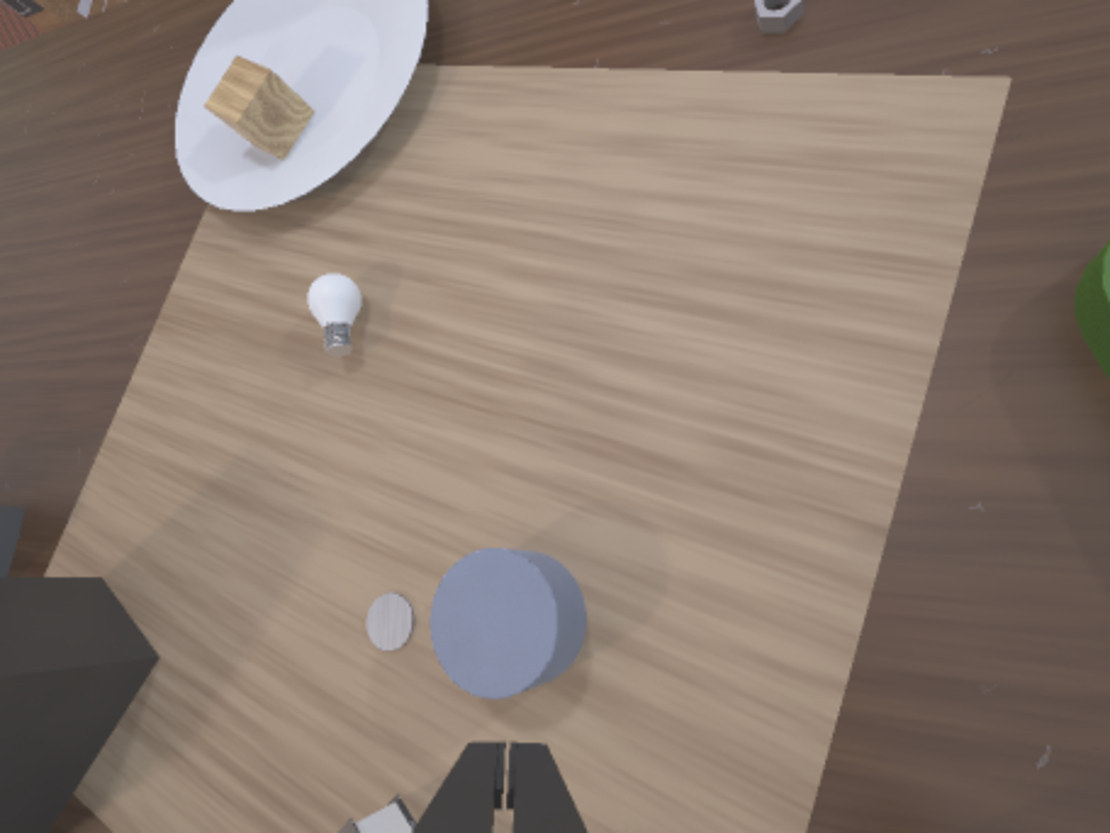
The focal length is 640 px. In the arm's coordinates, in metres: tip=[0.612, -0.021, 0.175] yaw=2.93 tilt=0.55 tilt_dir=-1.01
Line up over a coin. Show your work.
Coin: at (390, 622)
Going straight down, the gripper lands at: (606, 695)
Offset right in the image ~ -0.088 m
Offset up in the image ~ 0.019 m
Image right, in the arm's axes = (cos(yaw), sin(yaw)) = (cos(2.93), sin(2.93)) = (-0.978, 0.210)
Image up, in the arm's axes = (-sin(yaw), cos(yaw)) = (-0.210, -0.978)
Move = offset right * image right + offset up * image up = -0.088 * (-0.978, 0.210) + 0.019 * (-0.210, -0.978) = (0.082, -0.037) m
Target = tip + move = (0.612, -0.021) + (0.082, -0.037) = (0.694, -0.058) m
Distance to move = sqrt(0.082**2 + (-0.037)**2) = 0.090 m
Lined up already (within 0.02 m)? 0.090 >= 0.02, so no
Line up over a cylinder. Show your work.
Cylinder: at (507, 622)
Going straight down, the gripper lands at: (606, 695)
Offset right in the image ~ -0.025 m
Offset up in the image ~ 0.024 m
Image right, in the arm's axes = (cos(yaw), sin(yaw)) = (cos(2.93), sin(2.93)) = (-0.978, 0.210)
Image up, in the arm's axes = (-sin(yaw), cos(yaw)) = (-0.210, -0.978)
Move = offset right * image right + offset up * image up = -0.025 * (-0.978, 0.210) + 0.024 * (-0.210, -0.978) = (0.019, -0.029) m
Target = tip + move = (0.612, -0.021) + (0.019, -0.029) = (0.631, -0.050) m
Distance to move = sqrt(0.019**2 + (-0.029)**2) = 0.035 m
Lined up already (within 0.02 m)? 0.035 >= 0.02, so no
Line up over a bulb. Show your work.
Bulb: at (334, 310)
Going straight down, the gripper lands at: (606, 695)
Offset right in the image ~ -0.120 m
Offset up in the image ~ 0.149 m
Image right, in the arm's axes = (cos(yaw), sin(yaw)) = (cos(2.93), sin(2.93)) = (-0.978, 0.210)
Image up, in the arm's axes = (-sin(yaw), cos(yaw)) = (-0.210, -0.978)
Move = offset right * image right + offset up * image up = -0.120 * (-0.978, 0.210) + 0.149 * (-0.210, -0.978) = (0.086, -0.171) m
Target = tip + move = (0.612, -0.021) + (0.086, -0.171) = (0.698, -0.192) m
Distance to move = sqrt(0.086**2 + (-0.171)**2) = 0.191 m
Lined up already (within 0.02 m)? 0.191 >= 0.02, so no
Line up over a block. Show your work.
Block: at (259, 105)
Going straight down, the gripper lands at: (606, 695)
Offset right in the image ~ -0.172 m
Offset up in the image ~ 0.262 m
Image right, in the arm's axes = (cos(yaw), sin(yaw)) = (cos(2.93), sin(2.93)) = (-0.978, 0.210)
Image up, in the arm's axes = (-sin(yaw), cos(yaw)) = (-0.210, -0.978)
Move = offset right * image right + offset up * image up = -0.172 * (-0.978, 0.210) + 0.262 * (-0.210, -0.978) = (0.113, -0.292) m
Target = tip + move = (0.612, -0.021) + (0.113, -0.292) = (0.725, -0.313) m
Distance to move = sqrt(0.113**2 + (-0.292)**2) = 0.313 m
Lined up already (within 0.02 m)? 0.313 >= 0.02, so no
